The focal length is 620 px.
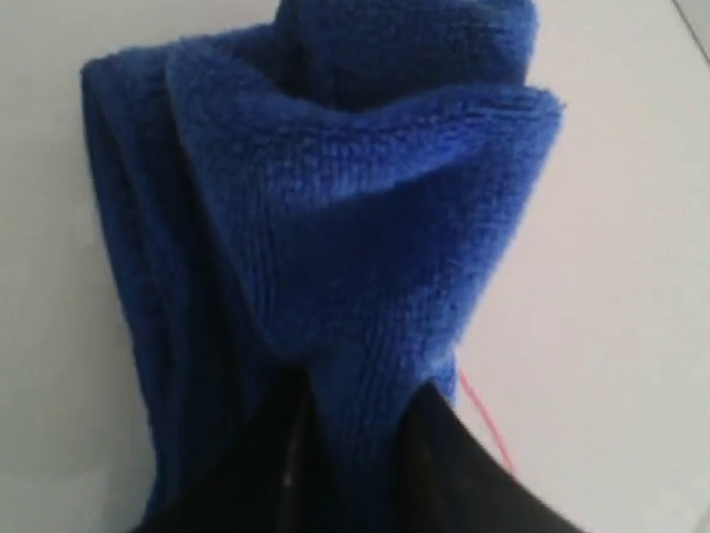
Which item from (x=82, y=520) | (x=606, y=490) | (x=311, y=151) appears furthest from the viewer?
(x=606, y=490)

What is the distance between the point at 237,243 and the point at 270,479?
0.120 feet

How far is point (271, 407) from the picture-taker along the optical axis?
97 mm

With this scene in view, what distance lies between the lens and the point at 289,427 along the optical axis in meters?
0.091

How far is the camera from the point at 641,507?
0.209m

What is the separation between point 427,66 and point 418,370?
0.047 meters

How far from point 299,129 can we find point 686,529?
20.8cm

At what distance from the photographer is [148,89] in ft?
0.342

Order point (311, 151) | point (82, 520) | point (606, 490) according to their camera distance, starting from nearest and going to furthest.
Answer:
point (311, 151)
point (82, 520)
point (606, 490)

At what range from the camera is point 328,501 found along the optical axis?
9.8cm

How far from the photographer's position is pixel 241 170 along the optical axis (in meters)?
0.093

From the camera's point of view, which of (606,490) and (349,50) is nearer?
(349,50)

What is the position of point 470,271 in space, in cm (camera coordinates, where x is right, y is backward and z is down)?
(1.8, -9.9, 0.1)

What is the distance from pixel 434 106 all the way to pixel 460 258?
0.078 feet

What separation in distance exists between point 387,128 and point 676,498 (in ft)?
0.621

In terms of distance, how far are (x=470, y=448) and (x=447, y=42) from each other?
5.9 cm

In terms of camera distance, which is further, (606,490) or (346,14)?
(606,490)

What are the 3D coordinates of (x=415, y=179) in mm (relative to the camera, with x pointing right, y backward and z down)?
(9, -96, -14)

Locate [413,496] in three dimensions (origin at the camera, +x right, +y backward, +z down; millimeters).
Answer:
(8, -83, 30)

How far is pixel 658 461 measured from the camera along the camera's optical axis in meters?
0.210

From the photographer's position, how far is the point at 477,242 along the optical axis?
9.8 cm

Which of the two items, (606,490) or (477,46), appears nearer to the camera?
(477,46)

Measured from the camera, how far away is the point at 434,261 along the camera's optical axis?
0.097 m
